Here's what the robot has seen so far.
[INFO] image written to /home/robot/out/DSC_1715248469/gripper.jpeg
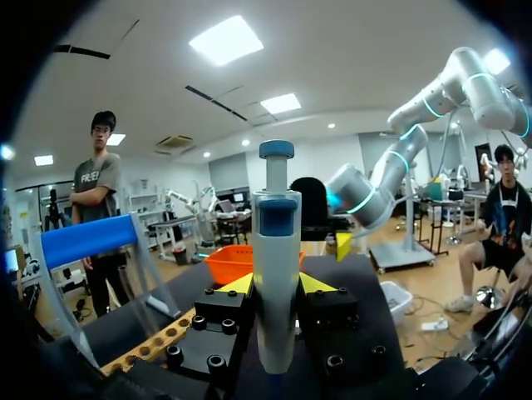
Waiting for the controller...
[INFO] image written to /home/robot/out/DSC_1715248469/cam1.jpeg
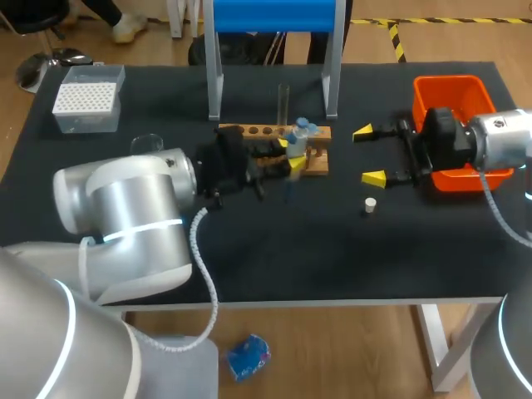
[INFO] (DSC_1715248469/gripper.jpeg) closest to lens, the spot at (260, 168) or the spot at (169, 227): The spot at (169, 227).
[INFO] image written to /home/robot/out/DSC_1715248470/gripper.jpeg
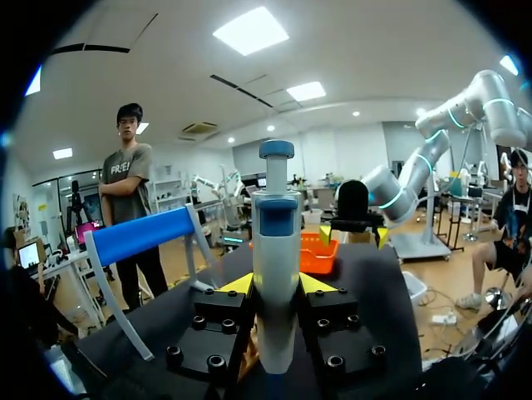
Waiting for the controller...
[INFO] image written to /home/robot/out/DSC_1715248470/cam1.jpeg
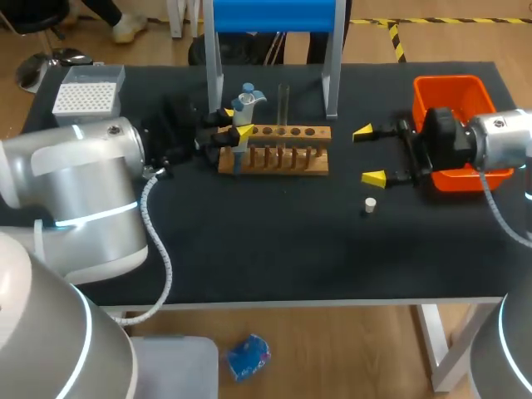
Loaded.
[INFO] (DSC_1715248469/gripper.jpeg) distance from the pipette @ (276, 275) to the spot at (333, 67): 2.68 meters.
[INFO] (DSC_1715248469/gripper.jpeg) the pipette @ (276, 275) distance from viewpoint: 0.08 meters.
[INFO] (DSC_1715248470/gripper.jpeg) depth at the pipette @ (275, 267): 0.08 meters.
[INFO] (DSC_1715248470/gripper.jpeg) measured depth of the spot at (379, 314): 0.29 meters.
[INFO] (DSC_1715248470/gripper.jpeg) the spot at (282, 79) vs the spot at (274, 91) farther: The spot at (274, 91).
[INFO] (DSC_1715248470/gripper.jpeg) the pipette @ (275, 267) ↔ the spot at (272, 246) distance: 0.01 meters.
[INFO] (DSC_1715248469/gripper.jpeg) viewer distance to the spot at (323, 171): 4.98 meters.
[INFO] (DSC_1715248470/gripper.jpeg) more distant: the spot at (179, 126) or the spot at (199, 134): The spot at (199, 134).
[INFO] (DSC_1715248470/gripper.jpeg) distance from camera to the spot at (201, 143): 4.74 meters.
